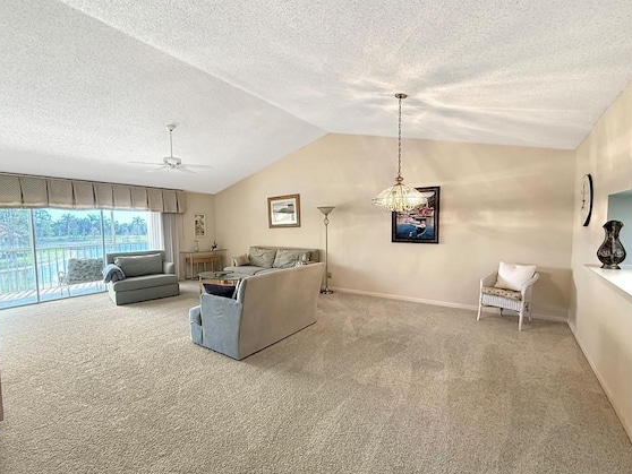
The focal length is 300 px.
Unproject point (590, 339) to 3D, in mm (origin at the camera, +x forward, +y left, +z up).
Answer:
(3130, -2680, -1017)

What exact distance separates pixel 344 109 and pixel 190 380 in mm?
3484

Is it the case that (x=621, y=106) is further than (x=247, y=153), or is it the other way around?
(x=247, y=153)

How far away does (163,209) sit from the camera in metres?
7.08

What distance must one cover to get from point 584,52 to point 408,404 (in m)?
2.54

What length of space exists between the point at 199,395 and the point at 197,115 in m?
3.57

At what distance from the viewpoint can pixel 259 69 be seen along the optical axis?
285 cm

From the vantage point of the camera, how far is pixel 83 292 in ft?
19.9

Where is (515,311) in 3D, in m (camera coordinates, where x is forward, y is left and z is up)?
(4.25, -2.67, -1.01)

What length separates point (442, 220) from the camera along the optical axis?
515 cm

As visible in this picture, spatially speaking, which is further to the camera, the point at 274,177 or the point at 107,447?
the point at 274,177

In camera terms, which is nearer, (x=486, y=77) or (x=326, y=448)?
(x=326, y=448)

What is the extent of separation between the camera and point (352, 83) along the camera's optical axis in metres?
2.95

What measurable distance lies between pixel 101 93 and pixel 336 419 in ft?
13.3

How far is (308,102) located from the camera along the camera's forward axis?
12.3 feet

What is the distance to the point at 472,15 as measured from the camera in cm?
168

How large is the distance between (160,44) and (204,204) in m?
5.91

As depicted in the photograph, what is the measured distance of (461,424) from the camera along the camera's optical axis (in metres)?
2.13

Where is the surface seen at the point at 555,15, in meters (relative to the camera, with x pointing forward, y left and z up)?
(1.58, -1.16, 1.08)

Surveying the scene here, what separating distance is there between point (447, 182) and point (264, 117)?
10.3ft

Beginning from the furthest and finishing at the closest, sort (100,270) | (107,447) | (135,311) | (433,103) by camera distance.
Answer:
(100,270)
(135,311)
(433,103)
(107,447)

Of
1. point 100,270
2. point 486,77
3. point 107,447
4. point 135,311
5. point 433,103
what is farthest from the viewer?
point 100,270

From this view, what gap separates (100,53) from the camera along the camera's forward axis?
9.02 ft
